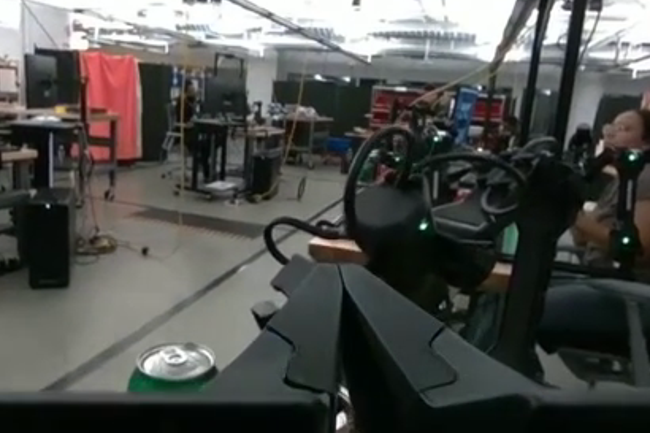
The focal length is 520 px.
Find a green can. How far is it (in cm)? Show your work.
Location: (176, 368)
Edge pixels: (135, 367), (214, 367)
Size in pixels = 214 - 135 = 79 px
True size ≈ 5.3 cm
Distance = focal length × true size / size in pixels = 520 × 5.3 / 79 = 34.9 cm
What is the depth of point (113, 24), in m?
5.709
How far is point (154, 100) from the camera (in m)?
6.078
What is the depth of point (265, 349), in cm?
6.9
